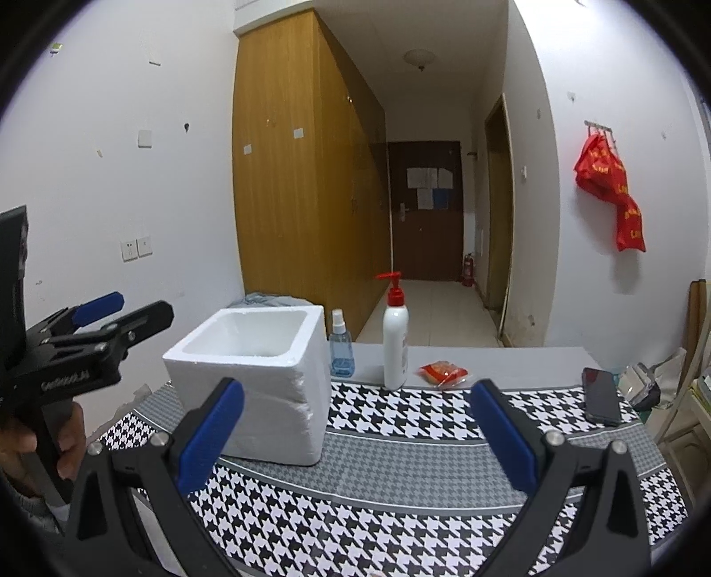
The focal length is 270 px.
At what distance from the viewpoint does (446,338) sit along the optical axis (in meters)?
2.196

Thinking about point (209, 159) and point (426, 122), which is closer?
point (209, 159)

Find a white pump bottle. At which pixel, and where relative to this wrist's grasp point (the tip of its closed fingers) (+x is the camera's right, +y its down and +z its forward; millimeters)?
[395,337], offset (60, 18, 292)

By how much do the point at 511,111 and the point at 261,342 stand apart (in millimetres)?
2161

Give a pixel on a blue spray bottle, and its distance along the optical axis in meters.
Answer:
(342, 350), 0.493 meters

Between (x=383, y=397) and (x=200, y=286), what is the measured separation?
51.28 inches

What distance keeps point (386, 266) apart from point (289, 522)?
3482 millimetres

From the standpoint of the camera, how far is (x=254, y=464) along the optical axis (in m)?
0.300

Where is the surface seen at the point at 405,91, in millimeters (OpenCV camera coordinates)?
(605, -2587, 2569)

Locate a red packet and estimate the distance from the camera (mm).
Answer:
(444,372), 451 mm

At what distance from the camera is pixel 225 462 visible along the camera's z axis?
11.65 inches

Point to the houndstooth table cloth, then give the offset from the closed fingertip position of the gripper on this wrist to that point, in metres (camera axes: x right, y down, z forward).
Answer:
(400, 465), offset (0.054, 0.171, 0.168)

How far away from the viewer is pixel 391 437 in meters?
0.348

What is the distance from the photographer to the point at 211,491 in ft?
0.805

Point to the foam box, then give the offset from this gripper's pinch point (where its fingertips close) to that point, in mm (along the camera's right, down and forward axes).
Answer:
[262, 368], offset (-93, 29, 123)

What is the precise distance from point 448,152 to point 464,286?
1917 millimetres

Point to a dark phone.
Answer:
(599, 394)

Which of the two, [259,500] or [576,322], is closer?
[259,500]

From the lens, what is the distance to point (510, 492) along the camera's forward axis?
0.733 feet

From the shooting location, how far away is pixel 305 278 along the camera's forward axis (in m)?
1.586

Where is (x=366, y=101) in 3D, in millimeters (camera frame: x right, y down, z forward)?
(112, -2121, 2305)

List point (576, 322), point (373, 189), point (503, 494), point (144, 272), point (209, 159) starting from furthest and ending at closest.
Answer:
point (373, 189) > point (209, 159) > point (576, 322) > point (144, 272) > point (503, 494)

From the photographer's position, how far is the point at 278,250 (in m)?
1.571
